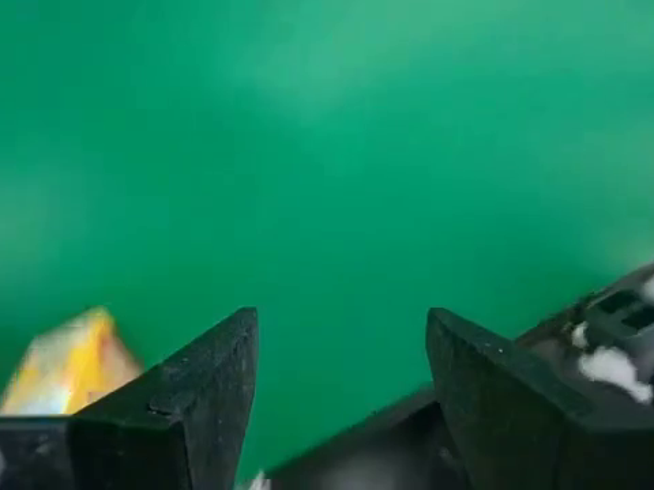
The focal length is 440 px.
The real-world distance between the surface at (552, 124) and the surface at (354, 116) is approximately 5.9 in.
Measured from the camera, the surface at (130, 266) is 9.9 in away.
The distance from the camera to the surface at (552, 124) minus the distance to the surface at (184, 215) comes out to 2.5 in.
The straight-line distance between the surface at (184, 215) and the surface at (130, 266) is 1.7 in.
By my estimate, the surface at (376, 215) is 11.8 in from the camera.
The distance from the camera to the surface at (354, 116) is 10.6 in.
Of the surface at (387, 176) and the surface at (25, 222), the one farther from the camera is the surface at (387, 176).
